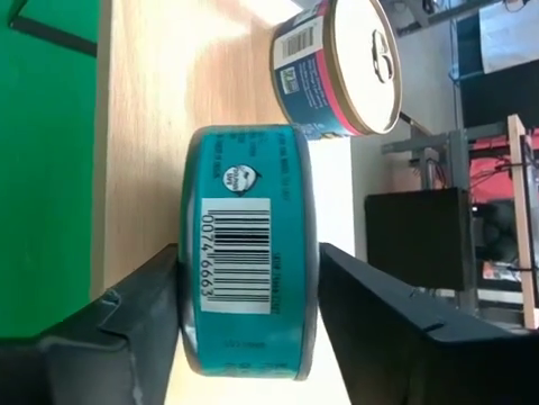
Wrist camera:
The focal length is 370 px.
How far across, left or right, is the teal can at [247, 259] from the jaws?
4 millimeters to the left or so.
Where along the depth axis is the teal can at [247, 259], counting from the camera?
The teal can at [247, 259] sits about 91 millimeters away.
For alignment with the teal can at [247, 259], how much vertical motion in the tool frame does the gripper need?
10 millimeters up.
